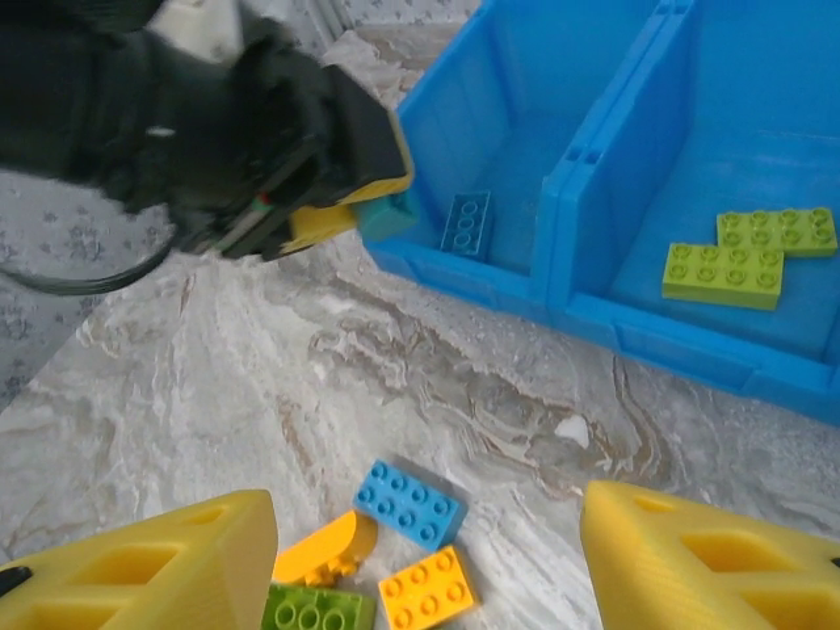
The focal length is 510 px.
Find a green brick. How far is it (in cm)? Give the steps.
Pixel: (727, 276)
Endpoints: (720, 304), (725, 246)
Span in pixels = √((725 − 720)² + (304 − 246)²) = 58 px
True span ≈ 3.6 cm
Distance from the camera = focal length × true span ÷ span in pixels = 510 × 3.6 ÷ 58 = 31.7 cm
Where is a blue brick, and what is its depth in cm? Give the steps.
Pixel: (398, 499)
Endpoints: (364, 483), (457, 532)
Span in pixels = √((457 − 364)² + (532 − 483)²) = 105 px
True span ≈ 6.5 cm
Distance from the camera = focal length × true span ÷ span in pixels = 510 × 6.5 ÷ 105 = 31.6 cm
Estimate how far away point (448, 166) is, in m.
0.415
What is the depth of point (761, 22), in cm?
32.5
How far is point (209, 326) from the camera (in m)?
0.486
